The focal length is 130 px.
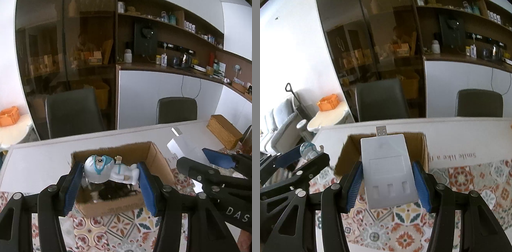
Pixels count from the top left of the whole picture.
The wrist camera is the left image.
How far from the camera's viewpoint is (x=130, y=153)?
0.37m

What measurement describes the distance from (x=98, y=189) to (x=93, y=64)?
966 millimetres

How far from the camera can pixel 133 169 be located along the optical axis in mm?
111

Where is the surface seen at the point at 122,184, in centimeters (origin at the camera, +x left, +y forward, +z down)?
(0.8, 36.2, 18.1)

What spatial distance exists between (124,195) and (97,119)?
2.123ft

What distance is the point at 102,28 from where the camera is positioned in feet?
2.59

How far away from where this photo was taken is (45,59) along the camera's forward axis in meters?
0.78

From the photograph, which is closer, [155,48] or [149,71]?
[149,71]

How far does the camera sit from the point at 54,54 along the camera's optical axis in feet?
2.59

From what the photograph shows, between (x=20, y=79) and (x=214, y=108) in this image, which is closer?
(x=20, y=79)

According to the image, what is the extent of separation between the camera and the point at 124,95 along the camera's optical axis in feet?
3.38

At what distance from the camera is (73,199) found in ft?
0.25

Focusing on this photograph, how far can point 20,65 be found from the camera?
2.194ft

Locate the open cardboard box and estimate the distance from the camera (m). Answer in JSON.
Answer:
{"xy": [160, 161], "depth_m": 0.326}

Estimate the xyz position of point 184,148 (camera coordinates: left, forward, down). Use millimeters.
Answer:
(-72, 140, 26)

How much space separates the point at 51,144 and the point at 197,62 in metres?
1.96

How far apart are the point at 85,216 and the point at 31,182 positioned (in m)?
0.26

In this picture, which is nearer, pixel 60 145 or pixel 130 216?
pixel 130 216
